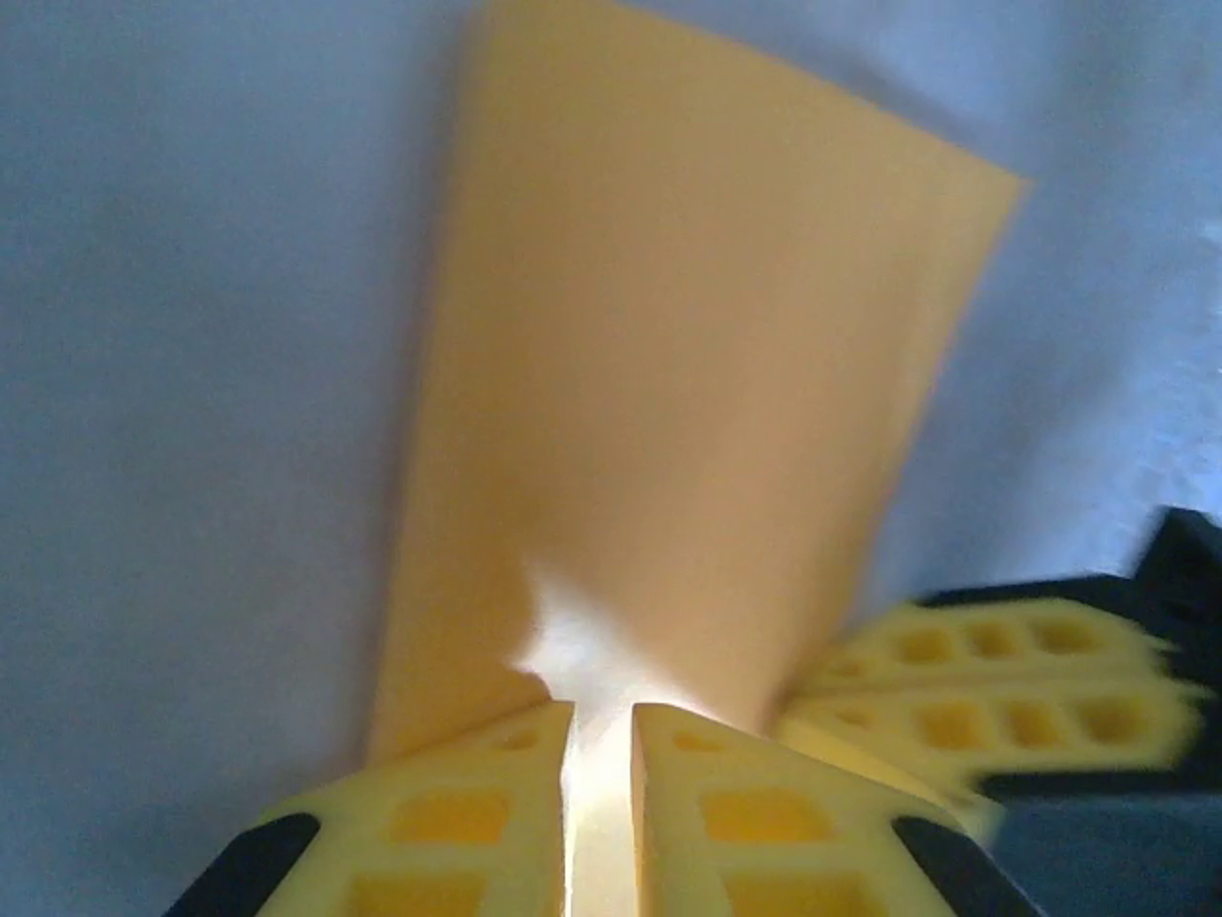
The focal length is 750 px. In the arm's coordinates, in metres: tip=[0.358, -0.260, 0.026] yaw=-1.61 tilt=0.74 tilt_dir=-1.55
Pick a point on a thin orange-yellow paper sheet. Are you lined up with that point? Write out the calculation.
Thin orange-yellow paper sheet: pixel (711, 266)
Going straight down, the gripper lands at: (563, 705)
Error right in the image ≈ 0.021 m
Error up in the image ≈ 0.055 m
Image right, in the arm's axes = (cos(yaw), sin(yaw)) = (cos(-1.61), sin(-1.61)) = (-0.039, -0.999)
Image up, in the arm's axes = (-sin(yaw), cos(yaw)) = (0.999, -0.039)
Move = error right × image right + error up × image up = 0.021 × (-0.039, -0.999) + 0.055 × (0.999, -0.039) = (0.054, -0.023) m
Goal = tip + move = (0.358, -0.260) + (0.054, -0.023) = (0.412, -0.283) m
Distance to move = √(0.054² + (-0.023)²) = 0.059 m
Lined up (within 0.02 m)? 0.059 ≥ 0.02, so no
